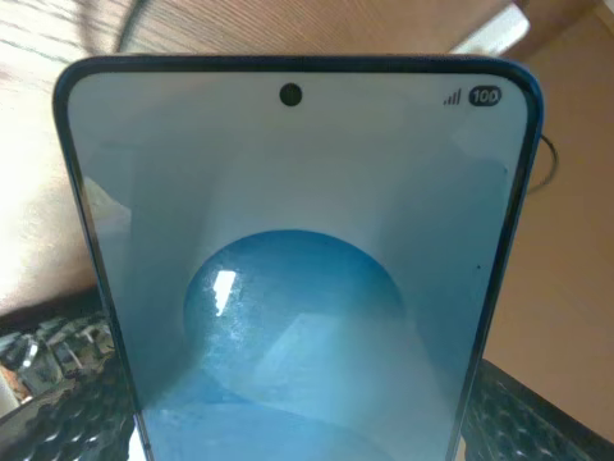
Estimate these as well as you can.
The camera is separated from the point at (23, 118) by 0.19 metres.
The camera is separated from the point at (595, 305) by 0.79 metres.
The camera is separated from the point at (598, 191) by 0.77 metres.
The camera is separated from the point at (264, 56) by 0.06 metres.
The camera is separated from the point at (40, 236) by 0.30 metres.
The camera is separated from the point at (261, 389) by 0.09 metres.
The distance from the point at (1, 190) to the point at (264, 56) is 0.23 metres.
